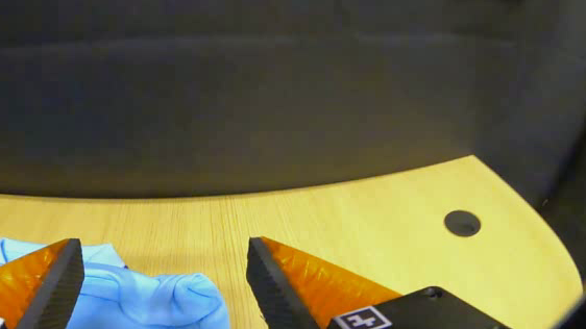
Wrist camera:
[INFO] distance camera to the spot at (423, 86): 0.348 m
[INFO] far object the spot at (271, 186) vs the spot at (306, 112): the spot at (271, 186)
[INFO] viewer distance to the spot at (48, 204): 0.337 m
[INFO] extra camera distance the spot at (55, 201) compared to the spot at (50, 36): 0.164 m
